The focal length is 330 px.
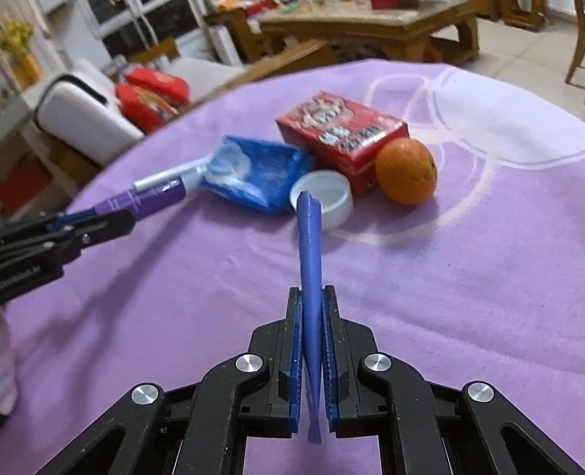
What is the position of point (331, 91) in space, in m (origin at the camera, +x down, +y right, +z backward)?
(-0.147, 0.038, -0.309)

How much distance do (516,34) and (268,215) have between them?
285.7 centimetres

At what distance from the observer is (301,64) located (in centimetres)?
90.2

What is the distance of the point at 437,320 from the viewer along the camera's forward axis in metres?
0.14

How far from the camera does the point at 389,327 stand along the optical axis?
0.494ft

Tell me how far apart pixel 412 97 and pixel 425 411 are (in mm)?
260

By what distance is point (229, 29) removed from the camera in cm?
263.6

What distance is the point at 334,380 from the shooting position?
0.275 feet

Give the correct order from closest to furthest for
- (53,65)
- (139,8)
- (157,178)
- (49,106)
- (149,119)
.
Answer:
(157,178), (49,106), (149,119), (53,65), (139,8)

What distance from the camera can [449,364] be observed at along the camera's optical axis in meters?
0.13

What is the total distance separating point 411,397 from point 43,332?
304 millimetres

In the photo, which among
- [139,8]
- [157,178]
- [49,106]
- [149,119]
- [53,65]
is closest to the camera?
[157,178]

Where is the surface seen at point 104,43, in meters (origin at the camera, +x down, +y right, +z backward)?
(-1.929, -1.938, -2.543)

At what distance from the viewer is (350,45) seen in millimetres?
1877

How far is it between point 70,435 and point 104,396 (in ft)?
0.15

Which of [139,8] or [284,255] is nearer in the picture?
[284,255]

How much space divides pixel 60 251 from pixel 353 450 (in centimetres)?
17.9

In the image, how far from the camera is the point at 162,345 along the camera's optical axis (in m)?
0.19

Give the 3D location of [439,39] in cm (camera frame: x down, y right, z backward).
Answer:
(-128.6, 95.3, -172.1)

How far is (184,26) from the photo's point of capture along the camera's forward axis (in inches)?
115.07

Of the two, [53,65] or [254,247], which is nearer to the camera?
[254,247]

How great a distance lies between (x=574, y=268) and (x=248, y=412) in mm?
166

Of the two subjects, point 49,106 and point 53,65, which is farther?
point 53,65
